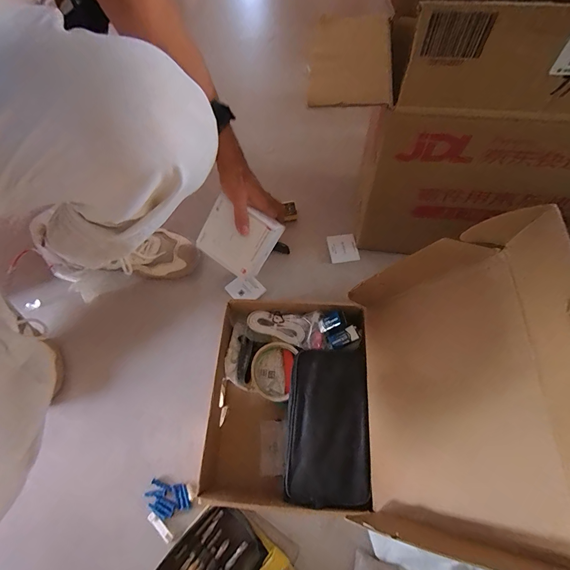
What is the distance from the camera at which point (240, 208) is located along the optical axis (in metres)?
0.522

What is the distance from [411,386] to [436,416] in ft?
0.158

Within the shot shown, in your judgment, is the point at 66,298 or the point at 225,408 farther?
the point at 66,298

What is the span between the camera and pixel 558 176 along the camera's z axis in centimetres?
42.6

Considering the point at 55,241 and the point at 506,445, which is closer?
the point at 506,445

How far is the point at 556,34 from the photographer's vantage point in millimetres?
294

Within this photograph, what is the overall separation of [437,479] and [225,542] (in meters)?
0.304

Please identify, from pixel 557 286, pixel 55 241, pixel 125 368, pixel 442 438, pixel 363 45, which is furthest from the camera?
pixel 125 368

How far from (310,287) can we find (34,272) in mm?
560

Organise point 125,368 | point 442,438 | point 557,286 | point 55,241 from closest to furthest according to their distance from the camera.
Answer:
point 557,286, point 442,438, point 55,241, point 125,368

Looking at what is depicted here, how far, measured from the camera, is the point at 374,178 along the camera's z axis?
51.5 cm

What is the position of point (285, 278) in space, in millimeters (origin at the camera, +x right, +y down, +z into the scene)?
(1, -13, 693)

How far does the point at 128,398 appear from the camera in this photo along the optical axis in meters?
0.555

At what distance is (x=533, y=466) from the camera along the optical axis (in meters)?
0.274

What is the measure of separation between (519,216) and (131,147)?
1.142ft

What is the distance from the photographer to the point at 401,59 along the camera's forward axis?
496 mm

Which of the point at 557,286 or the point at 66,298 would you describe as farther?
the point at 66,298

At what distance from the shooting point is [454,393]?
0.358 meters

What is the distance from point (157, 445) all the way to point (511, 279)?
533 mm

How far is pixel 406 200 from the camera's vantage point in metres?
0.520

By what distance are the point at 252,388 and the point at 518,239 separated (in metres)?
0.412

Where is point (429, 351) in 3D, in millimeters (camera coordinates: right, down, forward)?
(179, 82, 401)

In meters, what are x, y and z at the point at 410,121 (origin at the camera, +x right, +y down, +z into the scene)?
(0.152, -0.199, 0.393)
